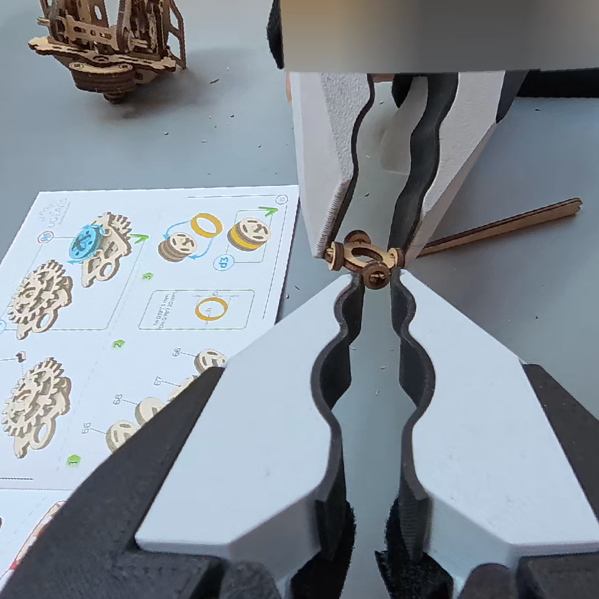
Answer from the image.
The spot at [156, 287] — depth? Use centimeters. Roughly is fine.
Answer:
23 centimeters
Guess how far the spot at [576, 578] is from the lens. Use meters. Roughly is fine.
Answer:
0.05 meters
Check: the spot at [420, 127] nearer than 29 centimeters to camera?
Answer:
Yes
